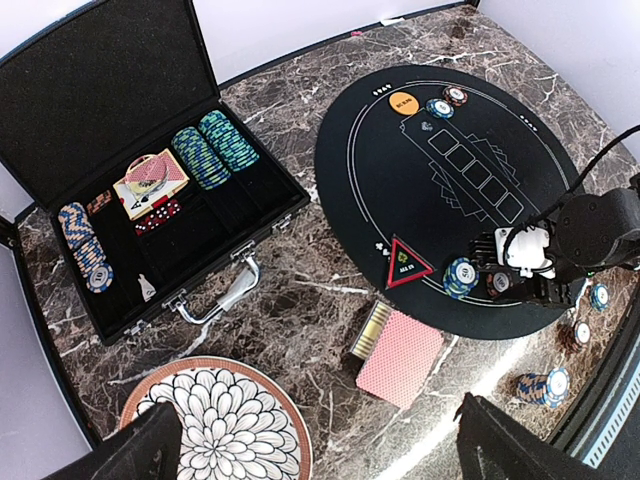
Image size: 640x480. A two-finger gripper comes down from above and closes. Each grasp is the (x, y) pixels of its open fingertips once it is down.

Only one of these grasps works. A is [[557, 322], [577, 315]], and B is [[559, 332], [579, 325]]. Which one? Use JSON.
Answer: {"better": "B", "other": "slips"}

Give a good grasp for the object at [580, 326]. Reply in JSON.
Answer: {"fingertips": [[559, 322], [579, 357]]}

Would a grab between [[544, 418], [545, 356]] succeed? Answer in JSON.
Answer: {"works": true}

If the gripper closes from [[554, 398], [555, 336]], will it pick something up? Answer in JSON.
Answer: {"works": false, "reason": "slips"}

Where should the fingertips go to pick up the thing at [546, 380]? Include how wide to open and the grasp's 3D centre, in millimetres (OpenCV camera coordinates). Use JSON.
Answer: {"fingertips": [[539, 414], [543, 361]], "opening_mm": 67, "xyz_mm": [284, 180, 330]}

